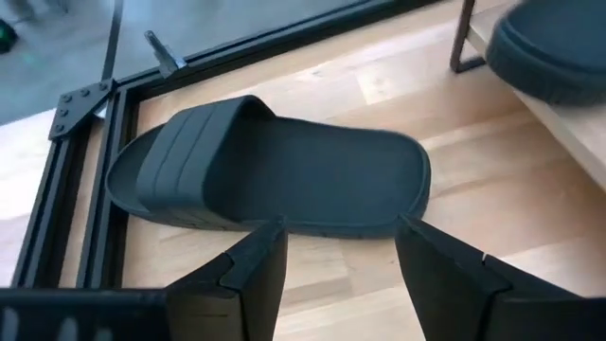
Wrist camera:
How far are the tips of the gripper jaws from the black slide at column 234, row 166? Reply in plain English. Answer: Straight-line range from the fingertips to the black slide at column 234, row 166: 136 millimeters.
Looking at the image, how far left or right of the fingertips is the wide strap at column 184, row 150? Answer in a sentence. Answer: With respect to the gripper tips, the lateral displacement of the wide strap at column 184, row 150 is 92 millimeters left.
